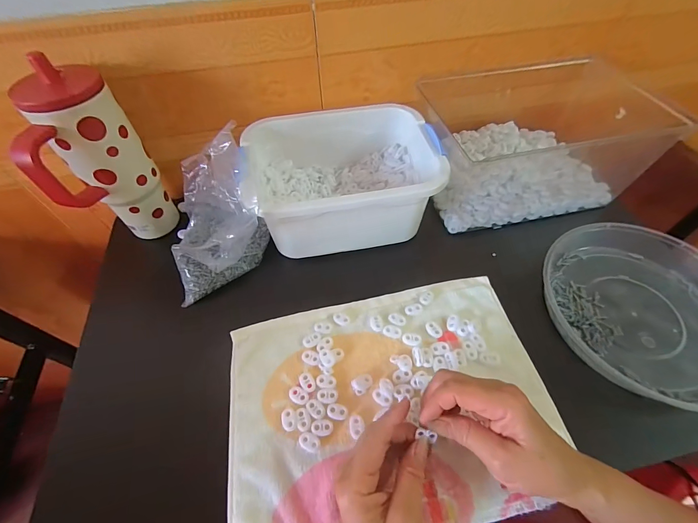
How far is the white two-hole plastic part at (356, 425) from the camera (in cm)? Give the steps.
Edges: (355, 414), (355, 440)
Actual size ≈ 2.7 cm
Size in pixels = 440 − 414 = 26 px
Focal length ≈ 320 px
Depth = focal length × actual size ÷ size in pixels = 320 × 2.7 ÷ 26 = 33.2 cm
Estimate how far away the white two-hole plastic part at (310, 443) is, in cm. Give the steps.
Edges: (298, 442), (320, 442)
Actual size ≈ 2.2 cm
Size in pixels = 320 − 298 = 22 px
Depth = focal length × actual size ÷ size in pixels = 320 × 2.2 ÷ 22 = 32.0 cm
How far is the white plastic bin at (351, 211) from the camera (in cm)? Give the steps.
Edges: (255, 191), (448, 162)
Actual size ≈ 27.9 cm
Size in pixels = √((448 − 255)² + (191 − 162)²) = 195 px
Depth = focal length × actual size ÷ size in pixels = 320 × 27.9 ÷ 195 = 45.8 cm
